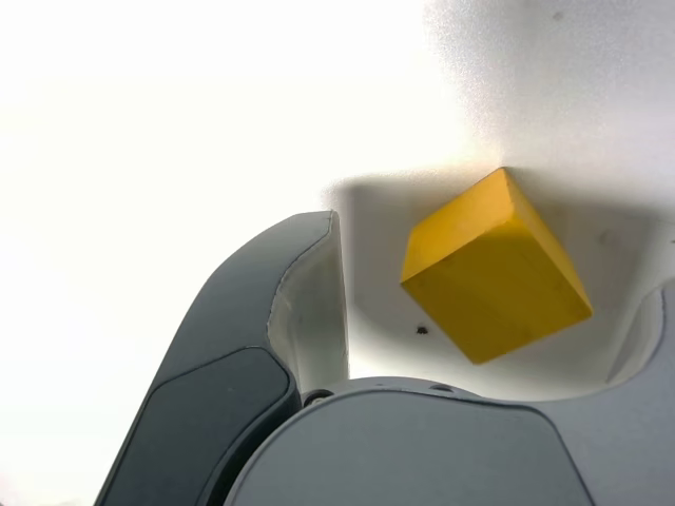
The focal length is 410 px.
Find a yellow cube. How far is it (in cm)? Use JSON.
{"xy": [493, 268], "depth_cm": 11.6}
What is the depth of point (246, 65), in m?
0.14
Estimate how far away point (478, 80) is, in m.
0.13
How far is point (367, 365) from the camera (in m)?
0.20
